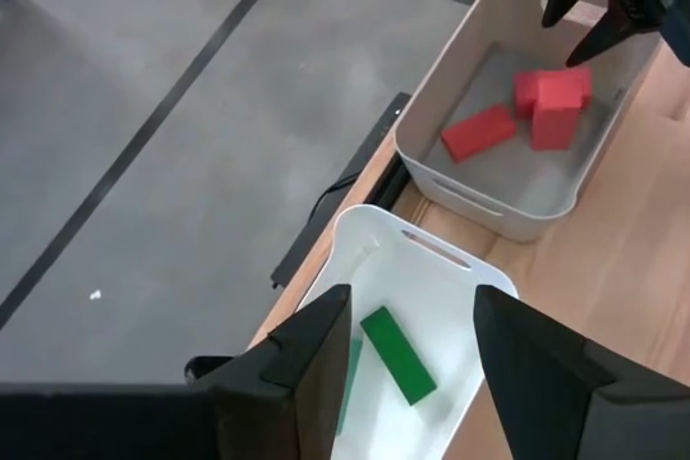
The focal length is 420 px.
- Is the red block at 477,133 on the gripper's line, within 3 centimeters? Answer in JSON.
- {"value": false}
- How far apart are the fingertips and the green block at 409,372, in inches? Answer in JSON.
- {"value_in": 8.8}
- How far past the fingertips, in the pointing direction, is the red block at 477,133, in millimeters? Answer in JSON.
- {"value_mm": 279}
